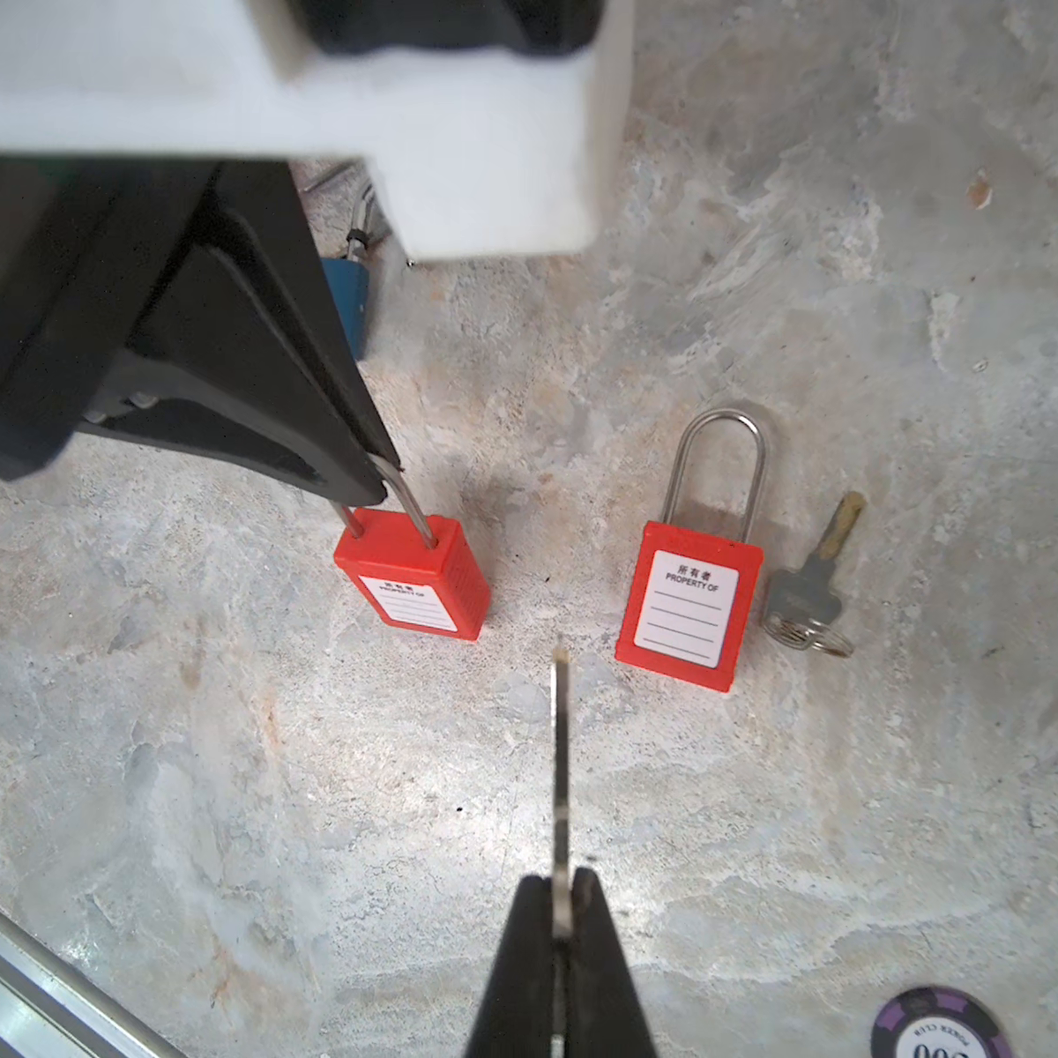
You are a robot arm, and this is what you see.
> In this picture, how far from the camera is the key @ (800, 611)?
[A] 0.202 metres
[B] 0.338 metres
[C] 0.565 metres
[A] 0.202 metres
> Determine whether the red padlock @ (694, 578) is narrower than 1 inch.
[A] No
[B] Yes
[A] No
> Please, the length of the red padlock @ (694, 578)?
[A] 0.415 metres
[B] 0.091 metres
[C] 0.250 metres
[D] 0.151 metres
[B] 0.091 metres
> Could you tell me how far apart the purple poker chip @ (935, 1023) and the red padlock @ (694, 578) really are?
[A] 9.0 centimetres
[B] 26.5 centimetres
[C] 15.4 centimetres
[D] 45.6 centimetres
[C] 15.4 centimetres
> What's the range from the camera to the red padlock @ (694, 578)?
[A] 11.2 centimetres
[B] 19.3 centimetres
[B] 19.3 centimetres
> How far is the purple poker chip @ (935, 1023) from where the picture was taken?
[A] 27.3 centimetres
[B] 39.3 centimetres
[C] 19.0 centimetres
[C] 19.0 centimetres
